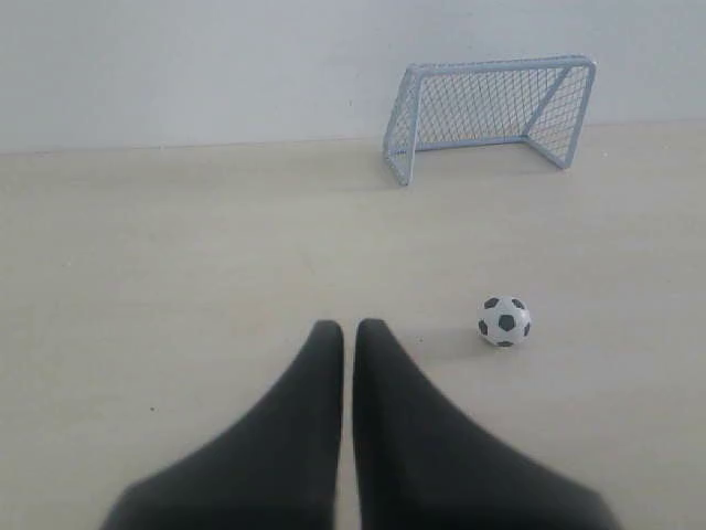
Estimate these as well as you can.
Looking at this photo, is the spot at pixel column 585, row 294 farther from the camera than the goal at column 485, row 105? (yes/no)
No.
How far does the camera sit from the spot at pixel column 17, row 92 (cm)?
58.8 centimeters.
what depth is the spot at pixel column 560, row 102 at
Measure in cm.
63.9 centimeters.
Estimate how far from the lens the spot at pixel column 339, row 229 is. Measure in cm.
50.4 centimeters.
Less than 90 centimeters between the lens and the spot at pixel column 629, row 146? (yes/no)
Yes.
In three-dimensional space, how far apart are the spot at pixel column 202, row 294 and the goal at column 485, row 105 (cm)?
41.9 centimeters.
